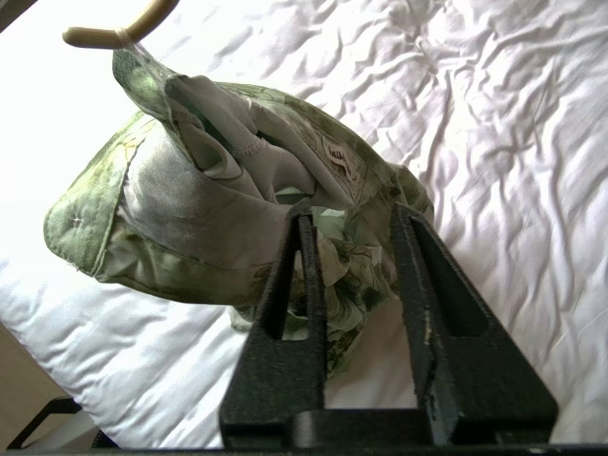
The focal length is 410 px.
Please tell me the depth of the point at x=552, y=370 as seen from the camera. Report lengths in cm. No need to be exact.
54
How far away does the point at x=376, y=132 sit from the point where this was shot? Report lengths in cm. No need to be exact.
60
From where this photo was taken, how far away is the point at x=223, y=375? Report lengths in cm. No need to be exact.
54
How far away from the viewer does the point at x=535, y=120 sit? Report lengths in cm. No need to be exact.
60
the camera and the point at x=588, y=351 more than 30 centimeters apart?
Yes.
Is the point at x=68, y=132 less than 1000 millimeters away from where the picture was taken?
Yes.
